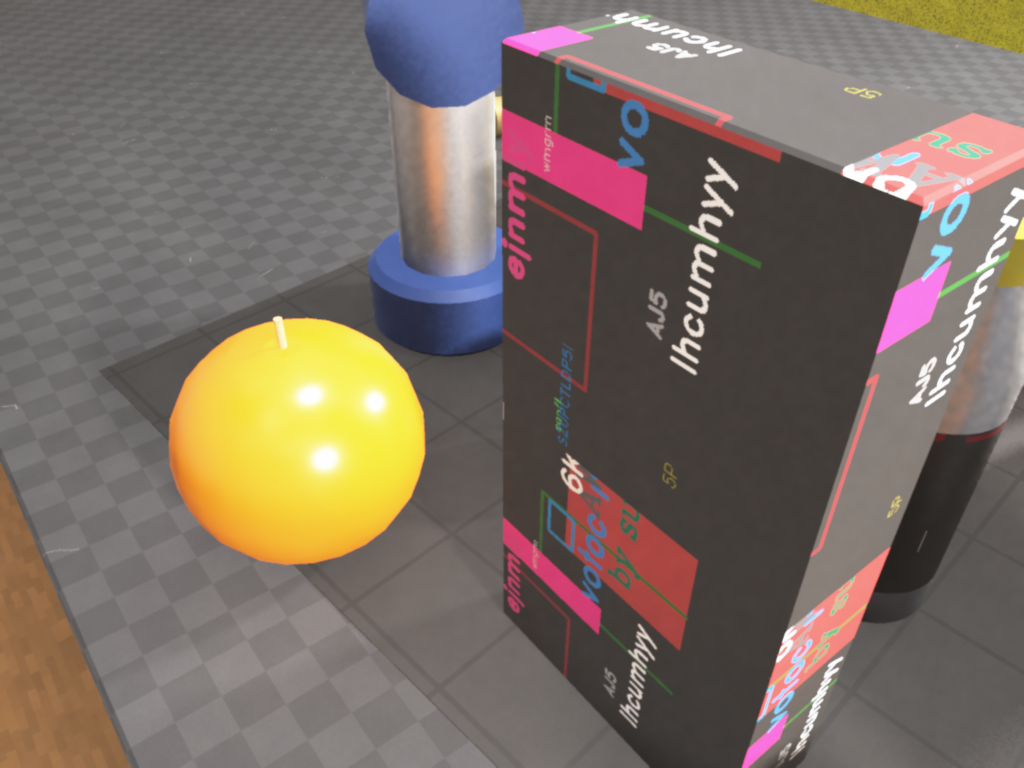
the spot at pixel (509, 337) z-depth = 21.0 cm
viewer distance to the spot at pixel (718, 765) = 20.8 cm
the spot at pixel (80, 619) depth estimate = 27.8 cm
the box at (724, 364) observed depth = 15.4 cm
line length the spot at pixel (772, 657) to the box at (724, 364) = 6.5 cm
point-to-point distance the spot at pixel (347, 119)–the spot at pixel (80, 619) = 43.8 cm
the spot at pixel (772, 657) distance from lens = 17.5 cm
